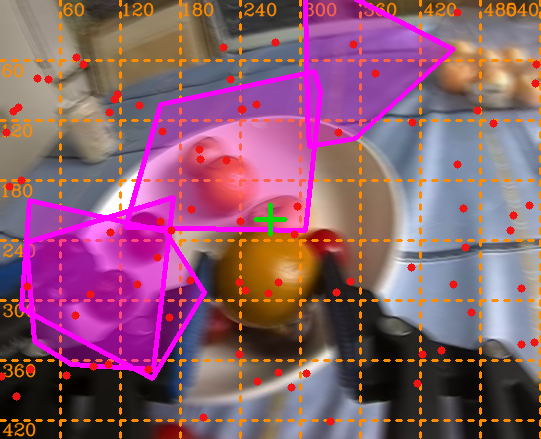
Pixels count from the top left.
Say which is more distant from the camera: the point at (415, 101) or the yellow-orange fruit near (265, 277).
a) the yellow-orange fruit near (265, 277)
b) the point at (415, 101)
b
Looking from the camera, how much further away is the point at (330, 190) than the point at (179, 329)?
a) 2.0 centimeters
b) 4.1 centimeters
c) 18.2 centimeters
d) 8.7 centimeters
c
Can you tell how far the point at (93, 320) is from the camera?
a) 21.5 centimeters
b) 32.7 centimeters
a
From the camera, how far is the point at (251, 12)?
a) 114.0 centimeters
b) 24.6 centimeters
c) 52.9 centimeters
a
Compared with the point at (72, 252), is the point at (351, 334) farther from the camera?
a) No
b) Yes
a
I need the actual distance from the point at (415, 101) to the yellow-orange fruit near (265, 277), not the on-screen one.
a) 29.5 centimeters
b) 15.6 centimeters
a
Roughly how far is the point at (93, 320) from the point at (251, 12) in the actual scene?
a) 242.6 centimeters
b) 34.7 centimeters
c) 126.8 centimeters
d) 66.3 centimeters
c
